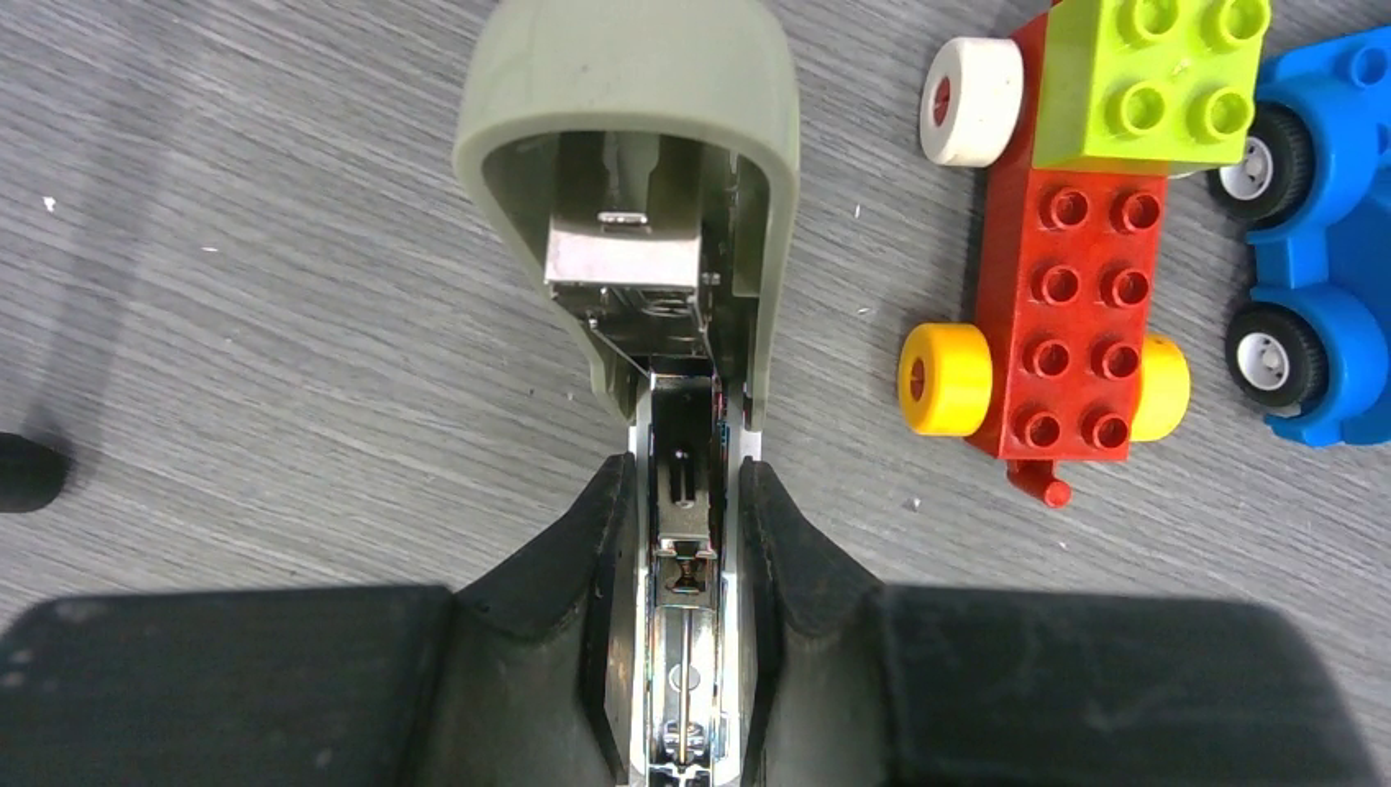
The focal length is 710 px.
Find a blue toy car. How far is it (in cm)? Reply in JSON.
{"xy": [1306, 187], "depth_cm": 15.8}
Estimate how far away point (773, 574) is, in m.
0.088
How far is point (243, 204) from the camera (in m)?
0.168
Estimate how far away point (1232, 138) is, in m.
0.129
